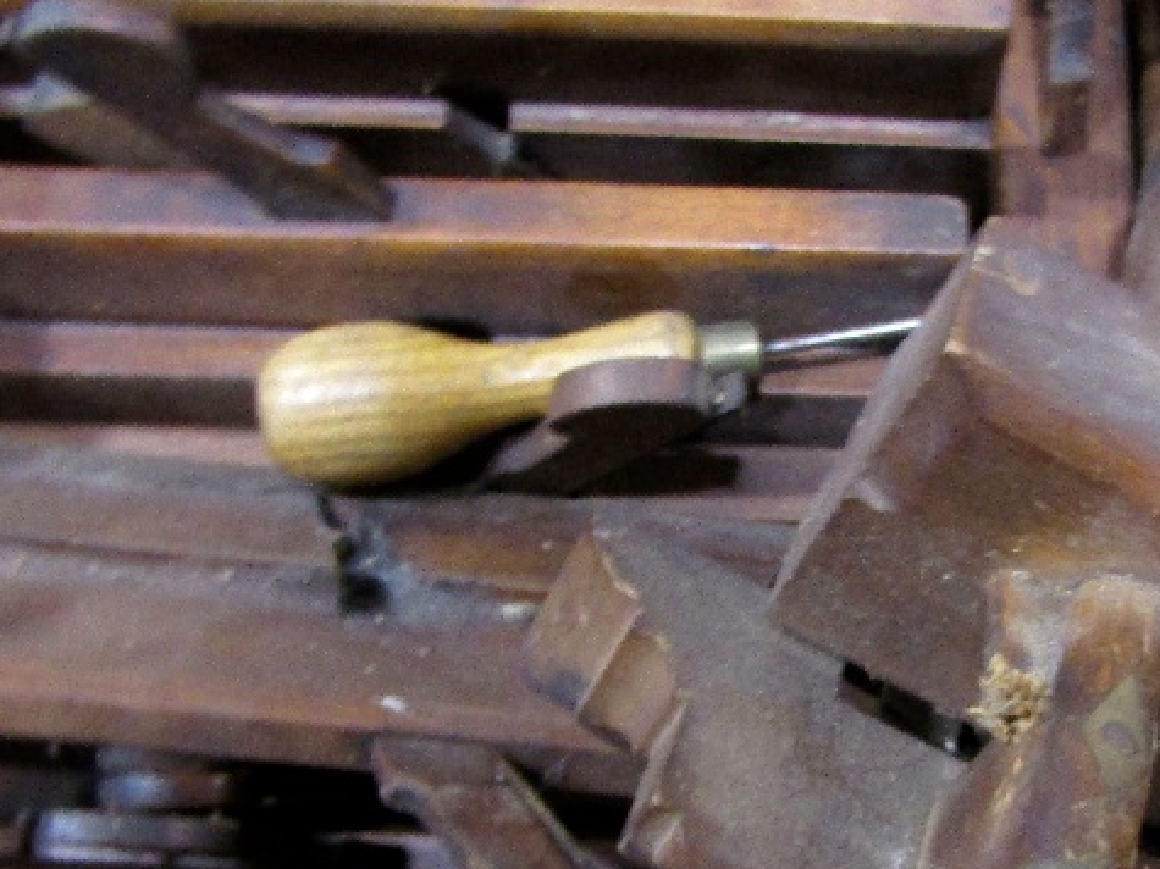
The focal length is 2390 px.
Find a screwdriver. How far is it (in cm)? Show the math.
Position in the image: (474, 384)
Edge pixels: (260, 418), (914, 320)
Size in pixels = sqrt((914 - 260)^2 + (418 - 320)^2) = 661 px
Actual size: about 13.0 cm
Distance = focal length * actual size / size in pixels = 2390 * 13.0 / 661 = 47.0 cm
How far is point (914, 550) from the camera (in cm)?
38.1
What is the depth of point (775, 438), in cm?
51.1
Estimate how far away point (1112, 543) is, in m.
0.370
